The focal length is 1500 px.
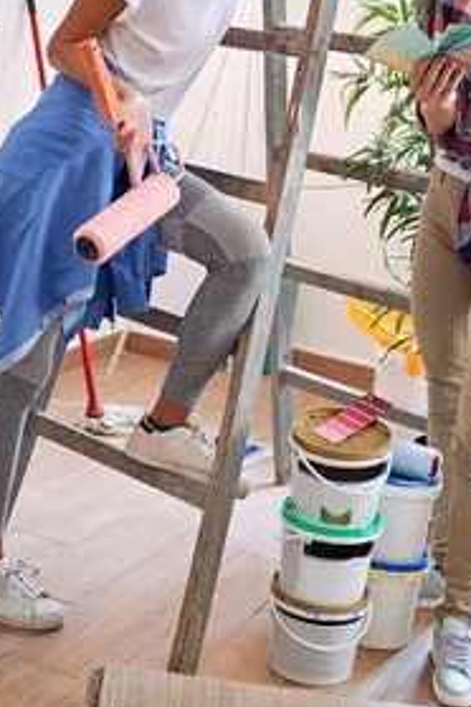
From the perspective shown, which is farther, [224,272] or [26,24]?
[26,24]

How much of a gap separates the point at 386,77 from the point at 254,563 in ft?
4.27

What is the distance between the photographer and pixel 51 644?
269 cm

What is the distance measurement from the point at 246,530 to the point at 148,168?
1.10 meters

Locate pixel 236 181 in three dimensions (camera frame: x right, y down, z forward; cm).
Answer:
(0, -33, 283)

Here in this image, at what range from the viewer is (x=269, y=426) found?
160 inches

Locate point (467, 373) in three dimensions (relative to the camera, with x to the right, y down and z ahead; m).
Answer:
(0.42, 0.04, 2.70)

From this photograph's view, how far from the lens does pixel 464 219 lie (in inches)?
107

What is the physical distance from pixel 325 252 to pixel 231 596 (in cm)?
164

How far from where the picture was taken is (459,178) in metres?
2.73

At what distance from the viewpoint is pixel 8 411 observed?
8.62 ft

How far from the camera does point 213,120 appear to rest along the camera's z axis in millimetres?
4473

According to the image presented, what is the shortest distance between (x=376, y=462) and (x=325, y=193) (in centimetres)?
189

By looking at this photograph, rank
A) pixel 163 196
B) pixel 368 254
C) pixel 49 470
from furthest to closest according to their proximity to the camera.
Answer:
1. pixel 368 254
2. pixel 49 470
3. pixel 163 196

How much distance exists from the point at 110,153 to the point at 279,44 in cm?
54

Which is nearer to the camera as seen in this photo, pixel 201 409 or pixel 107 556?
pixel 107 556

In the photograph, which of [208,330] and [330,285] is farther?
[330,285]

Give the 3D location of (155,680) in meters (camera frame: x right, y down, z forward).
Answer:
(-0.12, 0.50, 2.36)

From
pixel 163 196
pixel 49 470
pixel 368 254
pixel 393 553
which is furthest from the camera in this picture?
pixel 368 254

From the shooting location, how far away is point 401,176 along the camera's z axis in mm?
3038

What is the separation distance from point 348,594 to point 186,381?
0.47 m

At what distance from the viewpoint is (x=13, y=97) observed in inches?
148

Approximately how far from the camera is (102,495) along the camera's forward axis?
3.43m
